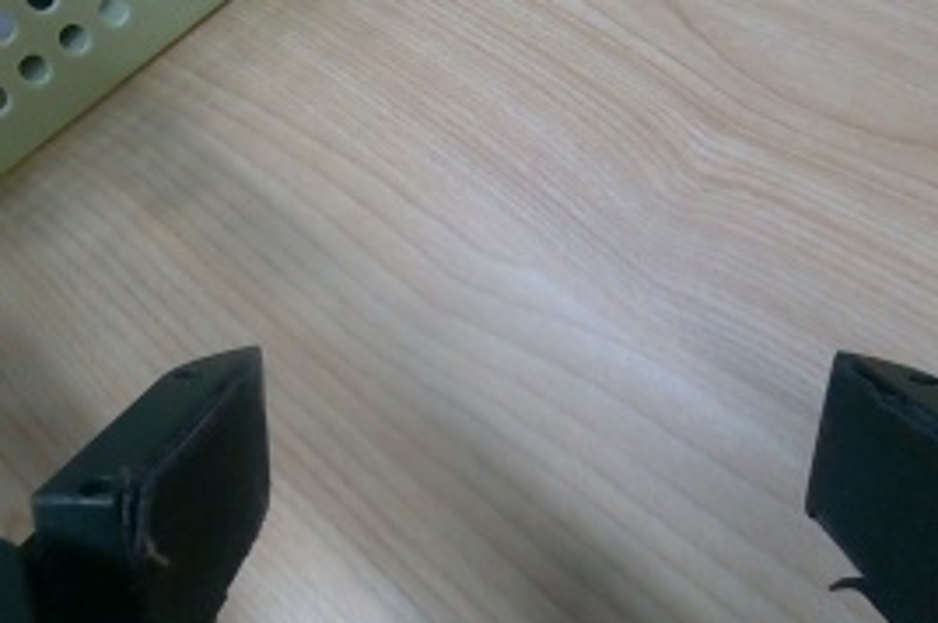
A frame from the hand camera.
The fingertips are 0.056 m off the table.
